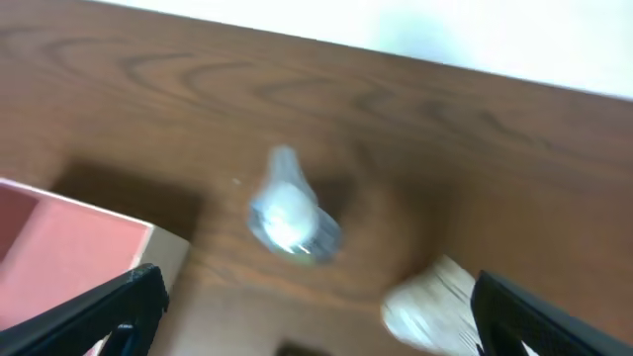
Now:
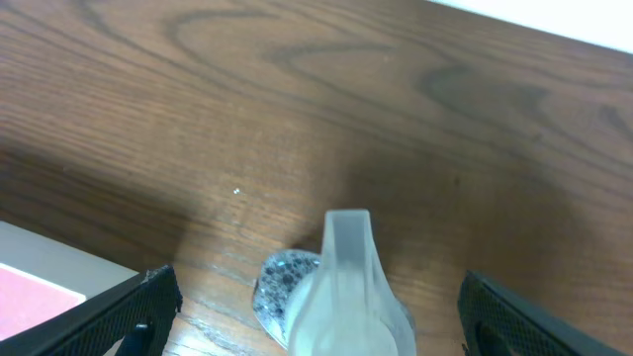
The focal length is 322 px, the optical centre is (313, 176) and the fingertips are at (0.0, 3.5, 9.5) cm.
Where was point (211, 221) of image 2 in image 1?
[219, 201]
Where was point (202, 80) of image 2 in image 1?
[208, 110]
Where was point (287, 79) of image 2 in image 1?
[267, 106]
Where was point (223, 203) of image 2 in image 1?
[226, 189]
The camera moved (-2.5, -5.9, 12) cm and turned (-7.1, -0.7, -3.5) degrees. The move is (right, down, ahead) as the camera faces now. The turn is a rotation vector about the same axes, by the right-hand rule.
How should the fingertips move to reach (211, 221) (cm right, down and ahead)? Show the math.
In image 1: (219, 201)
Lens distortion: small
Corrected for the turn = (219, 201) rotated by (7.1, 0.7, 3.5) degrees = (223, 155)
Parallax in y = 155 - 221 = -66 px
Pixels from centre = 155 - 176 = -21 px
Depth = (focal length × move down - pixels from centre × move ahead) / parallax = (322 × (-5.9) - (-21) × 12) / (-66) = (-1899.8 - (-252)) / (-66) = -1647.8 / (-66) = 25.0 cm
Right of the camera = (x - centre x) × depth / focal length = (211 - 313) × 25.0 / 322 = -7.9 cm
Down from the camera = (y - centre y) × depth / focal length = (221 - 176) × 25.0 / 322 = 3.5 cm
From the fingertips = (right, down, depth) - fingertips = (-7.9, 3.5, 25.0) - (0.0, 3.5, 9.5) = (-7.9, 0.0, 15.5) cm
Would closing now pinch that exact spot? no
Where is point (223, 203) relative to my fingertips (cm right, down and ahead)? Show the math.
In image 1: (226, 189)
Lens distortion: small
Corrected for the turn = (226, 189) rotated by (7.1, 0.7, 3.5) degrees = (230, 144)
Parallax in y = 144 - 203 = -59 px
Pixels from centre = 144 - 176 = -32 px
Depth = (focal length × move down - pixels from centre × move ahead) / parallax = (322 × (-5.9) - (-32) × 12) / (-59) = (-1899.8 - (-384)) / (-59) = -1515.8 / (-59) = 25.7 cm
Right of the camera = (x - centre x) × depth / focal length = (223 - 313) × 25.7 / 322 = -7.2 cm
Down from the camera = (y - centre y) × depth / focal length = (203 - 176) × 25.7 / 322 = 2.2 cm
From the fingertips = (right, down, depth) - fingertips = (-7.2, 2.2, 25.7) - (0.0, 3.5, 9.5) = (-7.2, -1.3, 16.2) cm
Would closing now pinch that exact spot? no
